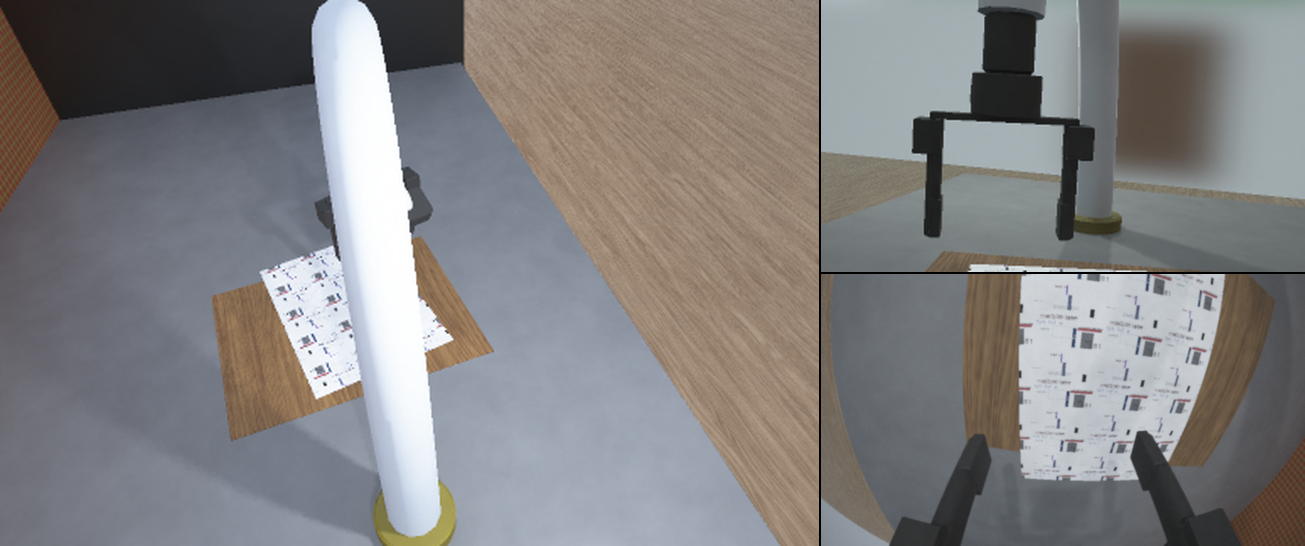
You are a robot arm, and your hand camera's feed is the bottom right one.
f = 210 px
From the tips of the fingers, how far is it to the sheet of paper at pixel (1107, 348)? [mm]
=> 106 mm
